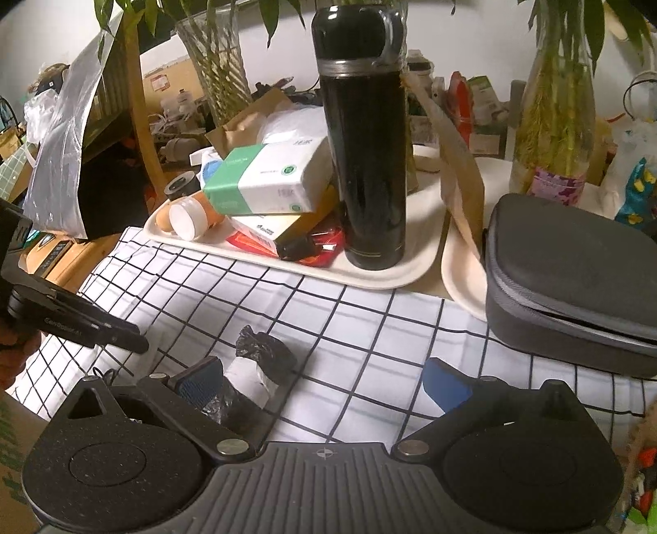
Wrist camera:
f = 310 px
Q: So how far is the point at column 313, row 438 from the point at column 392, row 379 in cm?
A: The straight-line distance between the point at column 313, row 438 and the point at column 392, row 379 is 7.6 cm.
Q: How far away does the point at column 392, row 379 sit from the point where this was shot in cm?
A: The camera sees the point at column 392, row 379 at a depth of 23.0 cm.
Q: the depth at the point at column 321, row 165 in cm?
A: The point at column 321, row 165 appears at a camera distance of 30.7 cm.
